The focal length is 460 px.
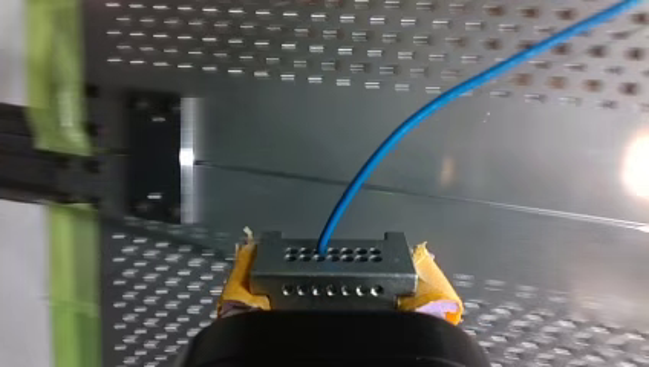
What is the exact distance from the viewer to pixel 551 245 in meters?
0.297

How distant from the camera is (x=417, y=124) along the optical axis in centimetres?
30.5

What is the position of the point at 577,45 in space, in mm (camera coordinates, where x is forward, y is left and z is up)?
(275, -149, 90)

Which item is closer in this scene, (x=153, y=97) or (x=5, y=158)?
(x=153, y=97)

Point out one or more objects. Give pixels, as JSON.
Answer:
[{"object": "grey metal connector", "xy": [334, 268]}]

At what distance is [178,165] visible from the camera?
1.154ft

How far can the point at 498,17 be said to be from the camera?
28.2 centimetres

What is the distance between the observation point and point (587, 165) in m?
0.285

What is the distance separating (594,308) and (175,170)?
1.009 ft

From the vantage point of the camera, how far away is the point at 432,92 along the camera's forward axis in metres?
0.299

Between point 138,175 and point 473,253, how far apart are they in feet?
0.846

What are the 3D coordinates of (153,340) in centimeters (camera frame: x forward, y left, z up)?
(39.0, 14.6, -12.1)

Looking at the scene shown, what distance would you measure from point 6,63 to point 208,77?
0.587 feet

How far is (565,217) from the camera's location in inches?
11.53

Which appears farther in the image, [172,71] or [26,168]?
[26,168]

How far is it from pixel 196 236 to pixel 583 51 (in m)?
0.294

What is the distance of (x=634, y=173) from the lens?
10.97 inches

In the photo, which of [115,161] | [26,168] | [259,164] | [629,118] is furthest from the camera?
[26,168]
